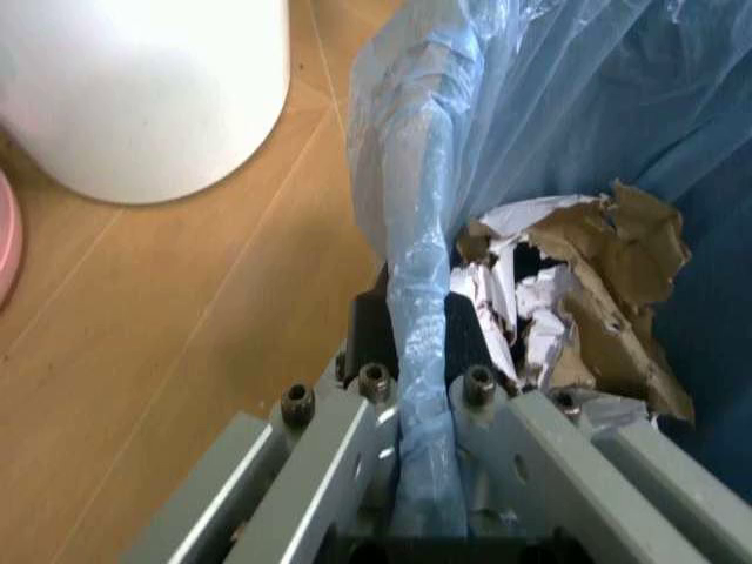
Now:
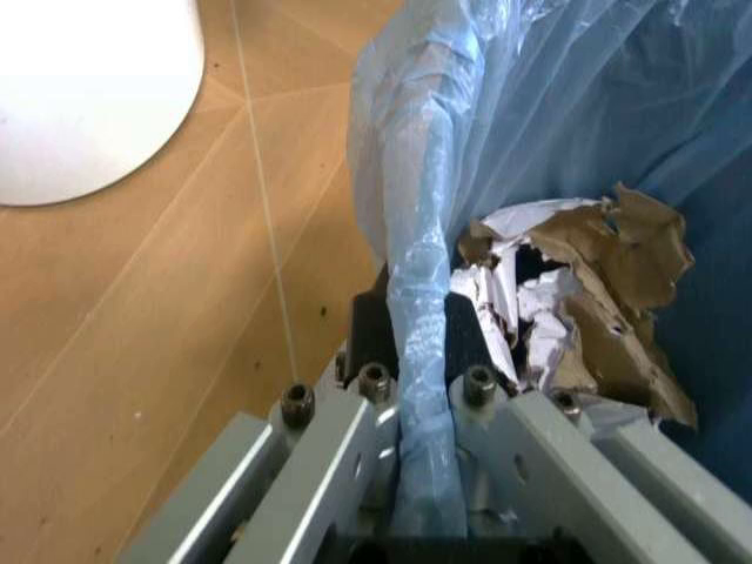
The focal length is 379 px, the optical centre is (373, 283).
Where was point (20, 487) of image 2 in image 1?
[163, 469]
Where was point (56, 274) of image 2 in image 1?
[173, 269]
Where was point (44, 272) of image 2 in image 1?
[161, 267]
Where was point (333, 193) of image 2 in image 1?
hidden
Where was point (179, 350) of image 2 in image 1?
[294, 341]
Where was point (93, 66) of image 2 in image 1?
[223, 71]
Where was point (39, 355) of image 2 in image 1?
[165, 346]
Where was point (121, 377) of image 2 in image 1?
[243, 367]
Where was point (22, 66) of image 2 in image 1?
[172, 73]
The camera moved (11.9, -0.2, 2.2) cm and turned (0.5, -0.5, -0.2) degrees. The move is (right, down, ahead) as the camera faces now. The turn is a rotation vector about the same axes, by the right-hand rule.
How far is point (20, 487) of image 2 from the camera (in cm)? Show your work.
Same point in image 1: (163, 469)
Lens distortion: small, but non-square pixels can throw off triangulation
Estimated depth ≈ 33.6 cm
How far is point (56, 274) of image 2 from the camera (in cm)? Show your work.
Same point in image 1: (173, 269)
Lens distortion: small
Corrected for the turn = (173, 269) rotated by (-0.5, 0.5, 0.2) degrees = (177, 272)
Parallax in x = 177 - 56 = 121 px
Pixels from centre = 177 - 373 = -196 px
Depth = (focal length × move right - pixels from centre × move ahead) / parallax = (379 × 11.9 - (-196) × 2.2) / 121 = (4510.1 - (-431.2)) / 121 = 4941.3 / 121 = 40.8 cm
